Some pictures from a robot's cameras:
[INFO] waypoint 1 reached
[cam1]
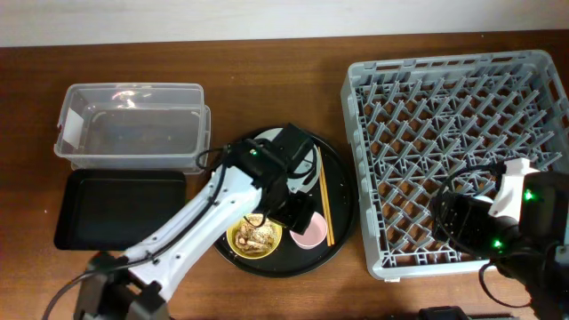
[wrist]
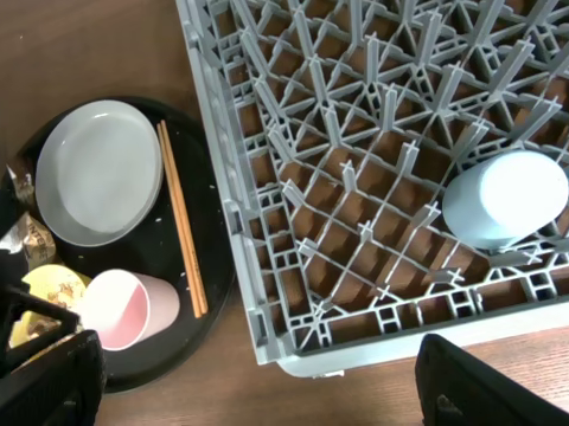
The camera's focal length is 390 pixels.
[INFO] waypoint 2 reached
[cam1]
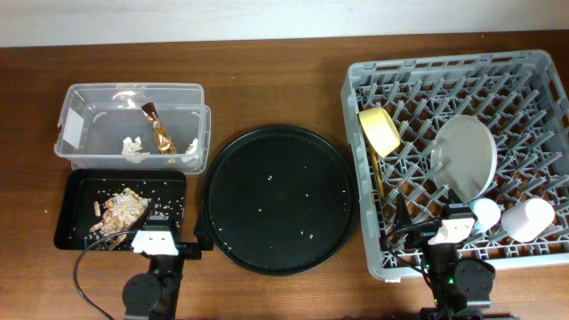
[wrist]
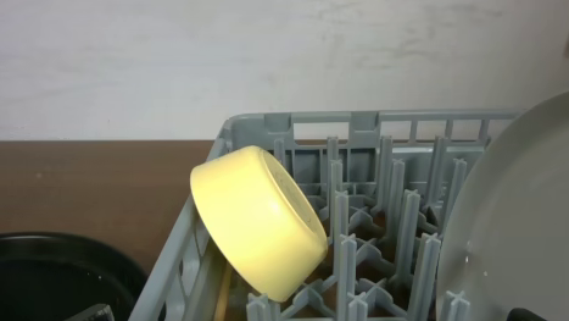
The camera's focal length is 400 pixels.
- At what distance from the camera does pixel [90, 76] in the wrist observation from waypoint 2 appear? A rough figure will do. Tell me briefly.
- Close to 63 centimeters.
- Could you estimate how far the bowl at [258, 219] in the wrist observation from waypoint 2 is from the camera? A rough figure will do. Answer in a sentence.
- Its depth is about 24 centimeters.
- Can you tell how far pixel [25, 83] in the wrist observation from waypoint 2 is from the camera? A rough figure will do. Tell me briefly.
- 64 centimeters, roughly.
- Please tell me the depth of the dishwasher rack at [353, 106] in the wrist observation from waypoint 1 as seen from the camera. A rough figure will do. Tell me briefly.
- 41 centimeters, roughly.
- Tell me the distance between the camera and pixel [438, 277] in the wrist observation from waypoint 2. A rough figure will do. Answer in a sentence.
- Pixel [438, 277] in the wrist observation from waypoint 2 sits about 27 centimeters away.
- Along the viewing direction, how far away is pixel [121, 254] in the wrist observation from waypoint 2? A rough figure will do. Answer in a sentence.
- It's roughly 36 centimeters from the lens.
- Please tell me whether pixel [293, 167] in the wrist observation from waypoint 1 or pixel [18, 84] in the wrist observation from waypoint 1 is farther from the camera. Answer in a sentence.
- Pixel [18, 84] in the wrist observation from waypoint 1 is further away.
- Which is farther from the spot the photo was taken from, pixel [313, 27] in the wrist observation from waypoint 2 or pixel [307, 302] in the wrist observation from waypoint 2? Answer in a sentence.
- Pixel [313, 27] in the wrist observation from waypoint 2 sits farther back.
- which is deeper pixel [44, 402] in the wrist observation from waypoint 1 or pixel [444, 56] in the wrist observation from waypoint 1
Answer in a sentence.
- I think pixel [444, 56] in the wrist observation from waypoint 1.
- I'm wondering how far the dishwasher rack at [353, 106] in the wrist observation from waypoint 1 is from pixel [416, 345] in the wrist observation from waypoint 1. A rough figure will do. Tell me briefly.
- Roughly 24 centimeters in a straight line.
